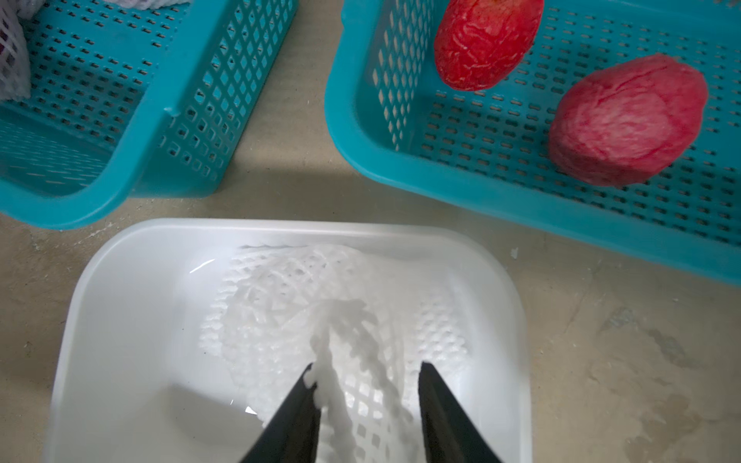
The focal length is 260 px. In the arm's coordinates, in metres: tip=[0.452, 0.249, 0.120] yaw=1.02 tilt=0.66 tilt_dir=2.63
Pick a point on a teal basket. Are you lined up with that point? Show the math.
Teal basket: at (459, 147)
Going straight down, the gripper lands at: (374, 330)
Offset right in the image ~ 0.069 m
Offset up in the image ~ 0.135 m
Image right, in the arm's axes = (cos(yaw), sin(yaw)) = (cos(1.02), sin(1.02)) = (0.523, 0.852)
Image up, in the arm's axes = (-sin(yaw), cos(yaw)) = (-0.852, 0.523)
Move = offset right * image right + offset up * image up = 0.069 * (0.523, 0.852) + 0.135 * (-0.852, 0.523) = (-0.079, 0.129) m
Goal = tip + move = (0.452, 0.249) + (-0.079, 0.129) = (0.373, 0.378) m
Distance to move = sqrt((-0.079)**2 + 0.129**2) = 0.151 m
Lined up (within 0.02 m)? 0.151 >= 0.02, so no
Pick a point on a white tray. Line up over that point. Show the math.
White tray: at (145, 397)
Going straight down, the gripper lands at: (374, 330)
Offset right in the image ~ -0.153 m
Offset up in the image ~ -0.038 m
Image right, in the arm's axes = (cos(yaw), sin(yaw)) = (cos(1.02), sin(1.02)) = (0.523, 0.852)
Image up, in the arm's axes = (-sin(yaw), cos(yaw)) = (-0.852, 0.523)
Move = offset right * image right + offset up * image up = -0.153 * (0.523, 0.852) + (-0.038) * (-0.852, 0.523) = (-0.048, -0.150) m
Goal = tip + move = (0.452, 0.249) + (-0.048, -0.150) = (0.404, 0.099) m
Distance to move = sqrt((-0.048)**2 + (-0.150)**2) = 0.157 m
Lined up before moving (within 0.02 m)? 0.157 >= 0.02, so no
